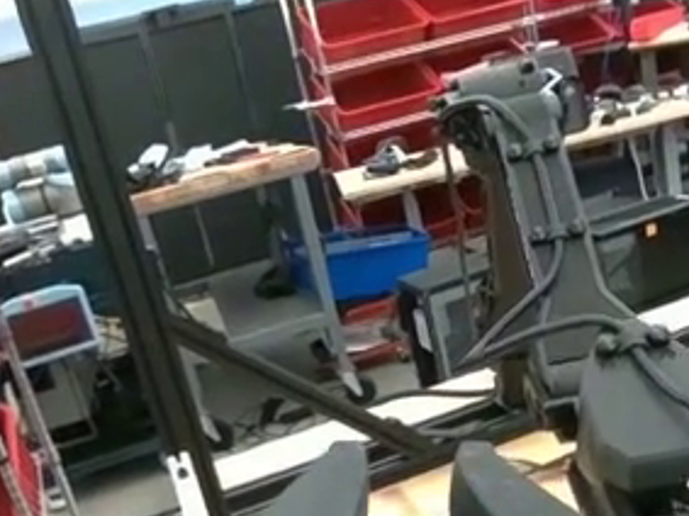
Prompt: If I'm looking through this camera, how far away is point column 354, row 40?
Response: Maybe 3.621 meters.

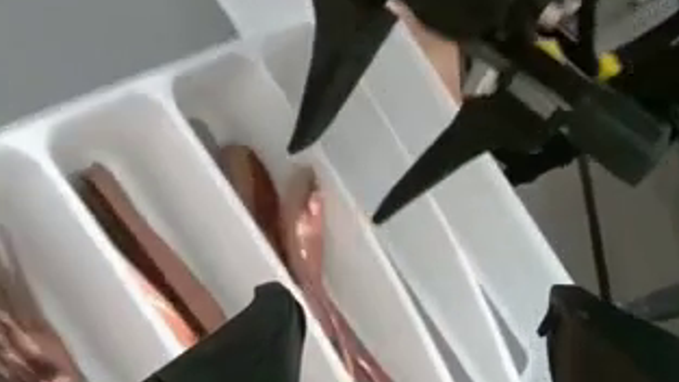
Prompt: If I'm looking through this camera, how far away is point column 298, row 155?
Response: Maybe 0.330 meters.

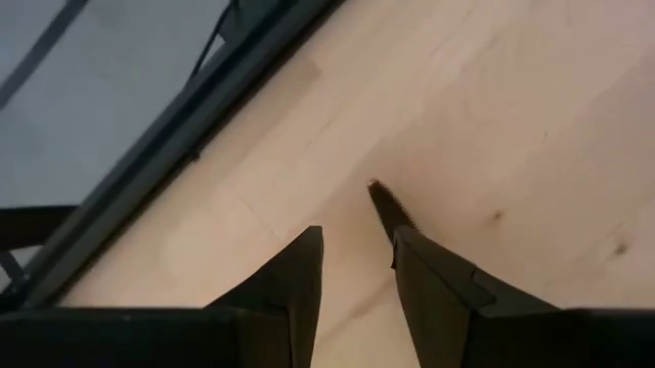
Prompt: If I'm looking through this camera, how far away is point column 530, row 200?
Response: Maybe 0.146 meters.

